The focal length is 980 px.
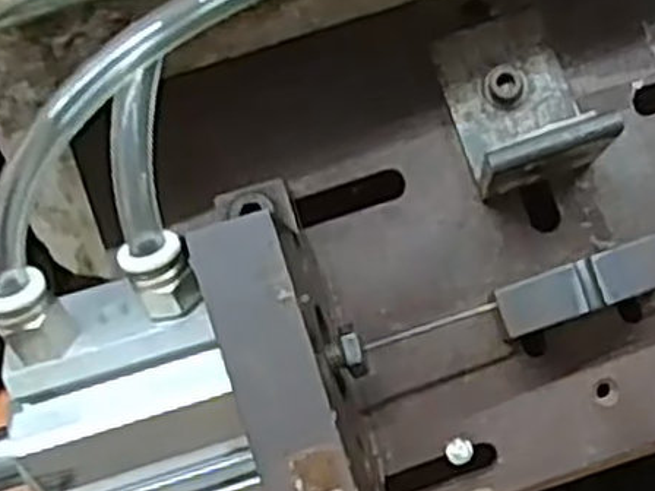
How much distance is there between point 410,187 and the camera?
0.951 ft

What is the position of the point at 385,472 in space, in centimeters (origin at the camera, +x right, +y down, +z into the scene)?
(1.8, 6.6, 28.0)

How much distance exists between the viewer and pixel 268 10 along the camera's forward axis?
0.315 meters

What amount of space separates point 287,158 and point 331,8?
5.3cm

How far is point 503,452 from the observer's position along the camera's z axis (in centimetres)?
27.9

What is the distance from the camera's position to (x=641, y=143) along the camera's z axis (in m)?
0.284

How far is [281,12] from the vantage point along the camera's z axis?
31.4 centimetres

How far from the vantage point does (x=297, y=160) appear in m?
0.297

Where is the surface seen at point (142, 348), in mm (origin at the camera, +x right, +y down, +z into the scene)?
(-41, 25, 236)

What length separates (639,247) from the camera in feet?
0.826

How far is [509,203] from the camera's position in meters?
0.286

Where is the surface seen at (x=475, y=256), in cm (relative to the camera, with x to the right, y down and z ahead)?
(4.5, 0.3, 28.5)

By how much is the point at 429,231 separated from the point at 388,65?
5.2cm

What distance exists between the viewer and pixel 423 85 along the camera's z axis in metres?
0.295
